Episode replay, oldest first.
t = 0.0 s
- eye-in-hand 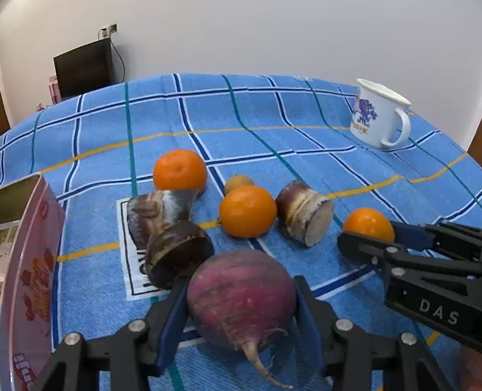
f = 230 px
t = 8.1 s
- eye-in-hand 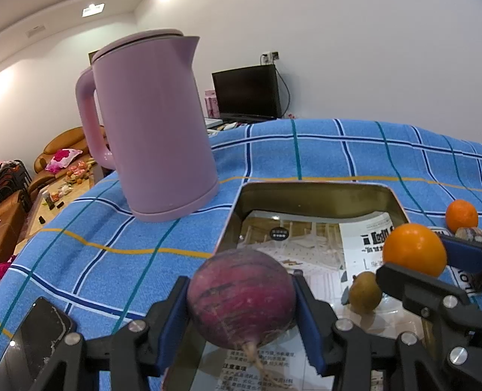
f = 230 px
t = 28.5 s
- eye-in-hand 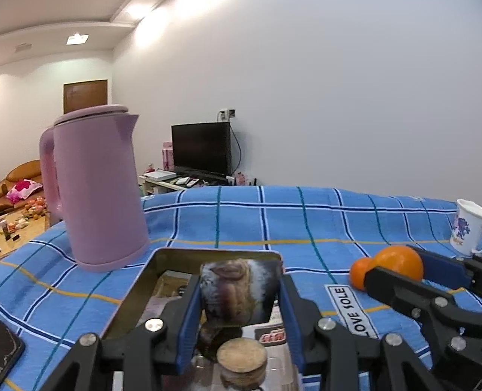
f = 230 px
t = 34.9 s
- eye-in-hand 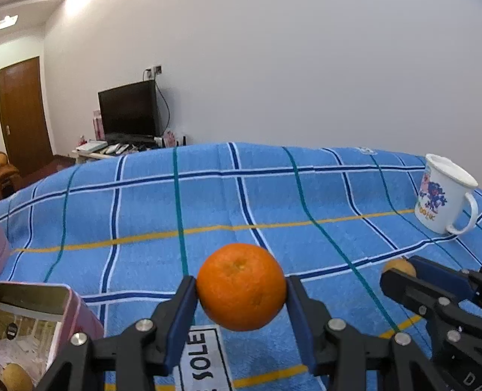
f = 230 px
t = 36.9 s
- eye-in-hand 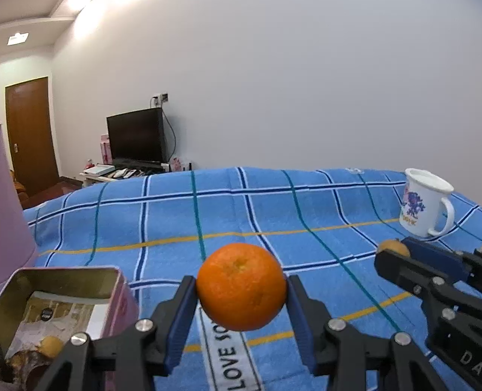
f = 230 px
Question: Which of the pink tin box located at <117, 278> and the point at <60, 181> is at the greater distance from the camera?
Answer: The point at <60, 181>

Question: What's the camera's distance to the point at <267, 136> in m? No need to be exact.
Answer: 1.40 m

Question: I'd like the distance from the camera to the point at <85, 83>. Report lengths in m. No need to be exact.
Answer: 2.14 m

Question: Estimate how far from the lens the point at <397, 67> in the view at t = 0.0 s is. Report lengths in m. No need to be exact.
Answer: 0.88 m

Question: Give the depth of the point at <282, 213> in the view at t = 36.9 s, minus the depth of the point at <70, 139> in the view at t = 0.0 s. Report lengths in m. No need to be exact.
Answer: 0.10 m

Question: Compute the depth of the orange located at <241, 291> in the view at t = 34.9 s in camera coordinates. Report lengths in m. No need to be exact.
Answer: 0.10 m

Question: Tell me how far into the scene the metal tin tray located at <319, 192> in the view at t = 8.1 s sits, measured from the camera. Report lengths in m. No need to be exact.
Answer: 0.22 m

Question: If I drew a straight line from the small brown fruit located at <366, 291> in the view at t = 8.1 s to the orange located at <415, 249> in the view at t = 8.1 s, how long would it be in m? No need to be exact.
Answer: 0.05 m

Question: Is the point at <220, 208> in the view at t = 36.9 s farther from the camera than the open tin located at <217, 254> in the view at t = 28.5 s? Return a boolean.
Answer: True

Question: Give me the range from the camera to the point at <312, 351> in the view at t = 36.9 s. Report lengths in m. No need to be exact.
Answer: 0.06 m

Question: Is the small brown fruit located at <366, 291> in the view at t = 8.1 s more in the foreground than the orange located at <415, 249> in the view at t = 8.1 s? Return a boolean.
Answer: False

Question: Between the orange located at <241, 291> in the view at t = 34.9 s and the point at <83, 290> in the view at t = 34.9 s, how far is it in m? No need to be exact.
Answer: 0.17 m

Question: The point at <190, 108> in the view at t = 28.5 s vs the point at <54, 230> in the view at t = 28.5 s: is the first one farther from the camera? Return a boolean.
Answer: True

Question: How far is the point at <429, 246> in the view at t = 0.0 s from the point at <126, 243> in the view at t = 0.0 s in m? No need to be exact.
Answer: 0.22 m

